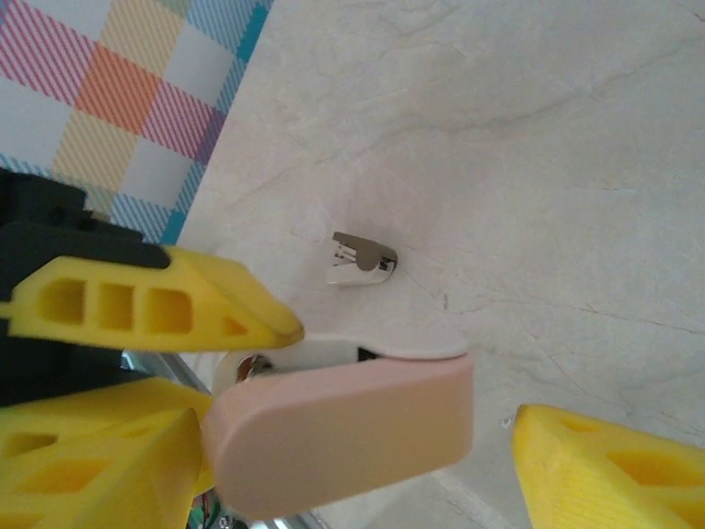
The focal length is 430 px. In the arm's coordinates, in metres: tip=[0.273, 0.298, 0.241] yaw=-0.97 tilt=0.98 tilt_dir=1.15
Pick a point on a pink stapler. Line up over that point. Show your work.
Pink stapler: at (324, 419)
Spot straight below the gripper: (354, 429)
Offset right in the picture ~ 0.004 m
Offset up in the picture ~ 0.002 m
Picture right, in the arm's axes = (cos(yaw), sin(yaw)) = (cos(-0.97), sin(-0.97)) = (0.565, -0.825)
Picture up, in the arm's axes = (-sin(yaw), cos(yaw)) = (0.825, 0.565)
Move = offset right * picture right + offset up * picture up = 0.004 * (0.565, -0.825) + 0.002 * (0.825, 0.565) = (0.004, -0.002) m
Goal = tip + move = (0.273, 0.298) + (0.004, -0.002) = (0.277, 0.296) m
Length of the move = sqrt(0.004**2 + (-0.002)**2) = 0.004 m
Lined up already (within 0.02 m)? 0.004 < 0.02, so yes
